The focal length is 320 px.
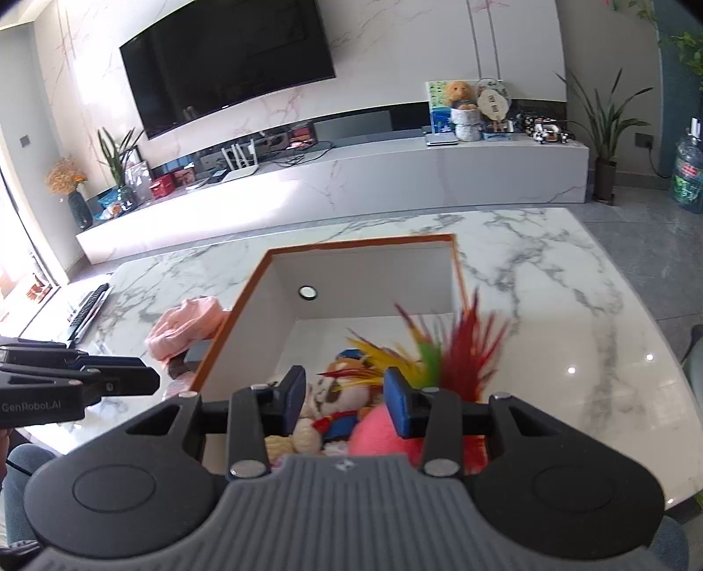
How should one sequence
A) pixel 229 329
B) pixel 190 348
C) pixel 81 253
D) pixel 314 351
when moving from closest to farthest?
pixel 229 329, pixel 190 348, pixel 314 351, pixel 81 253

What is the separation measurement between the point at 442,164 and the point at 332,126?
24.89 inches

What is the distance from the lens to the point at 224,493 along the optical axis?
0.048m

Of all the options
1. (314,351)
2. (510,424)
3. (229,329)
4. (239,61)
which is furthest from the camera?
(239,61)

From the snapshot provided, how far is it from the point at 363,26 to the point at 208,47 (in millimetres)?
781

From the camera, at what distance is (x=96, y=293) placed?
0.673m

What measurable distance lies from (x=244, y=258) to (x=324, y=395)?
0.432m

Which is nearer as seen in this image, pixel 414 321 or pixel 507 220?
pixel 414 321

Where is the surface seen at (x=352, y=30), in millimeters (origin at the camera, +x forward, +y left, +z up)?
(1210, -35, 1283)

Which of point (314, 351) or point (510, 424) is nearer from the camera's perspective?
point (510, 424)

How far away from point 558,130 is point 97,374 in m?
1.761

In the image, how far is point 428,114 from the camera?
4.933ft

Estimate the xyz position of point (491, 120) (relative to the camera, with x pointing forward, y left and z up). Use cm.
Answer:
(129.3, -69.3, 83.3)

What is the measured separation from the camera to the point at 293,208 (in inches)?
64.08

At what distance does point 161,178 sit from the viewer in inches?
70.15

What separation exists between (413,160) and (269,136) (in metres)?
0.807

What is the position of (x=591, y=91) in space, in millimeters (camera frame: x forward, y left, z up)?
(1114, -1303, 1087)

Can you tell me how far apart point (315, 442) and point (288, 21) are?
1662mm

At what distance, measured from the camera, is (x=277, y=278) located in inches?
15.57

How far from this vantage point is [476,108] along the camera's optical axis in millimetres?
1247

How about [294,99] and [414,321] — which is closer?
[414,321]

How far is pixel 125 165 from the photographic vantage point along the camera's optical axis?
1729 mm

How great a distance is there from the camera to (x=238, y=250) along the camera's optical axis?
0.675 meters
